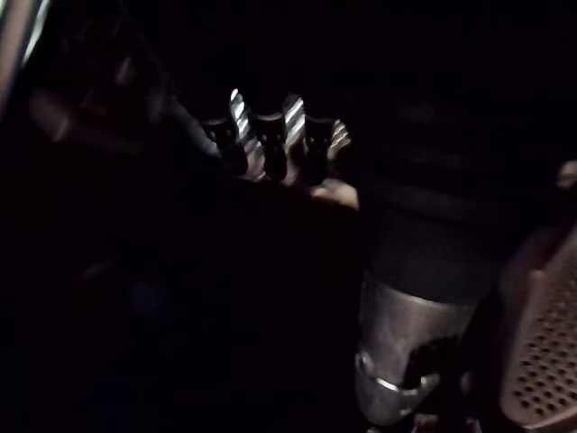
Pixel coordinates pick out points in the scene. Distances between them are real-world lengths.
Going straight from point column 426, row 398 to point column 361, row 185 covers 8.5 cm.
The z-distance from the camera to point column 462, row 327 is 7.2 cm.
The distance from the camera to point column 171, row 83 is 7.1 cm.
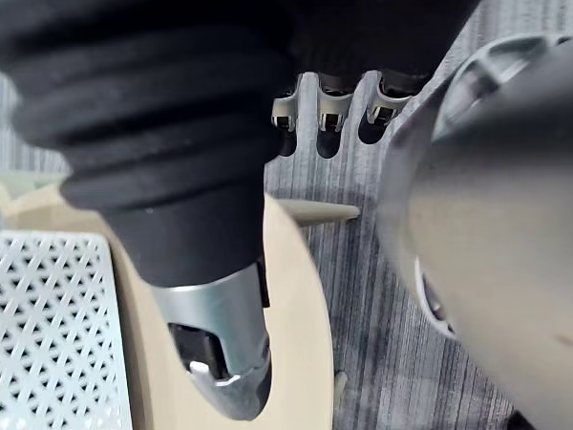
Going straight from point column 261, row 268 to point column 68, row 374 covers 18.9 cm.
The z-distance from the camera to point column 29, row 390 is 16.0 cm.
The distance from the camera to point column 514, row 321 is 8.8 cm.
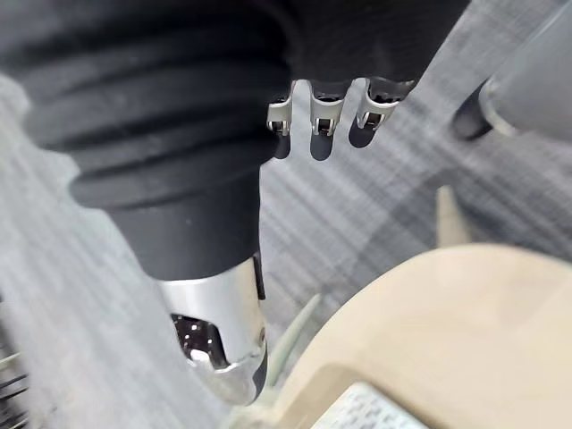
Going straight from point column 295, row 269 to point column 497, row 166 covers 49.0 cm.
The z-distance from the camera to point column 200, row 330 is 6.7 cm.
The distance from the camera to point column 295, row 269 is 74.5 cm.
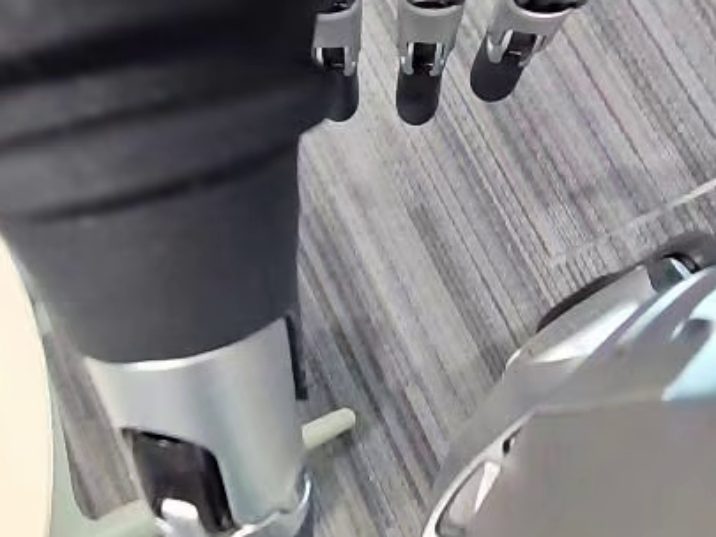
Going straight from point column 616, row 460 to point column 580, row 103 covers 50.5 cm.
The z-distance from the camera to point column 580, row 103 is 56.1 cm.
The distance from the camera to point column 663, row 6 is 53.5 cm.
